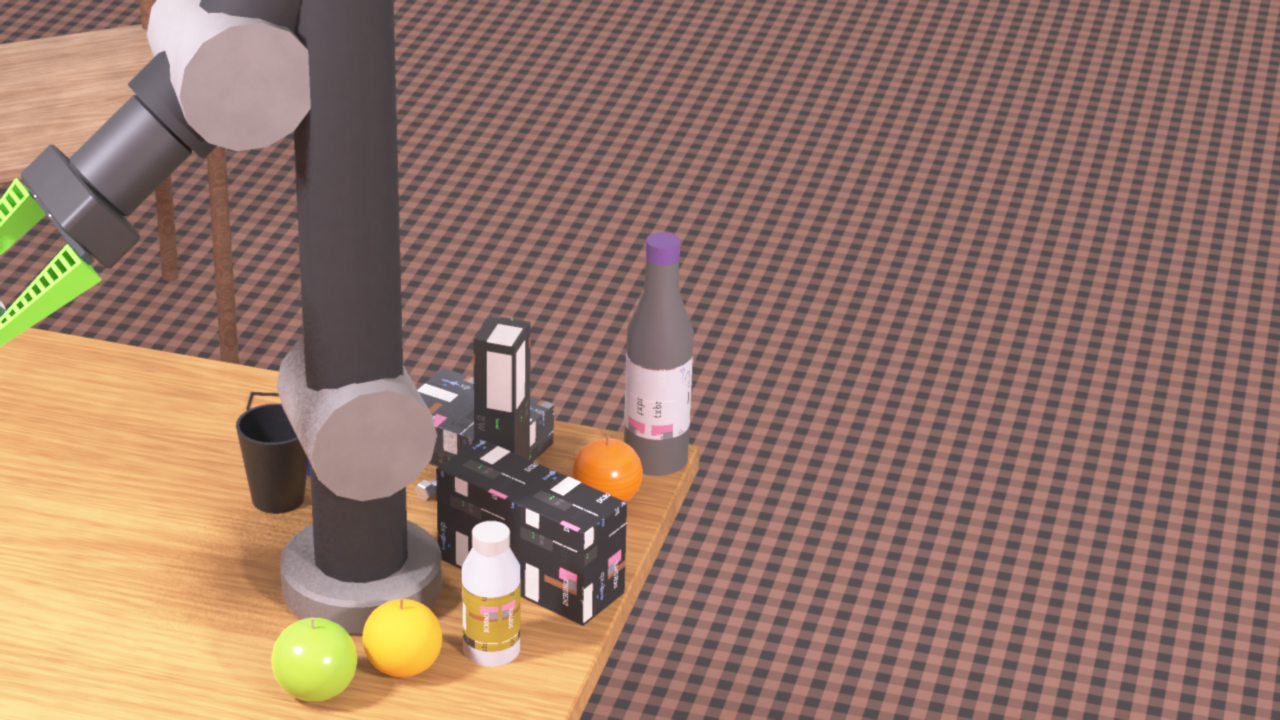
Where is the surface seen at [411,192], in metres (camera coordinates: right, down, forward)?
(-0.409, -0.300, 4.748)

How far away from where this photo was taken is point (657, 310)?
235.9 cm

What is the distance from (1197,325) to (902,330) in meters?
0.50

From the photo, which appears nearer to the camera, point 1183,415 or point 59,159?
point 59,159

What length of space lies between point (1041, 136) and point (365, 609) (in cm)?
302.9

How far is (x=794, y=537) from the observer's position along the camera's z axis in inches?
152.39

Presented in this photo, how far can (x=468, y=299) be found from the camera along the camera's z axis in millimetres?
4431

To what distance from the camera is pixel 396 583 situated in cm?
222.9

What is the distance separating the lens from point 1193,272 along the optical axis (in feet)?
15.00

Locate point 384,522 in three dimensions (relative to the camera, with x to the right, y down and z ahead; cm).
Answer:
(-21.3, 13.5, 220.5)

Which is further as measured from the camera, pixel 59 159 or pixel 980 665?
pixel 980 665

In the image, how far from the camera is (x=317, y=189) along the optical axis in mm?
2038

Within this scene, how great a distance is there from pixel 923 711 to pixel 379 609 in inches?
59.77

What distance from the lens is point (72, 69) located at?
13.412ft

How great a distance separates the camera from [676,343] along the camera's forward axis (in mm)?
2369

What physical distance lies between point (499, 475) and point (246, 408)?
36.2cm

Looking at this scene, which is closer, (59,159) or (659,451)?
(59,159)
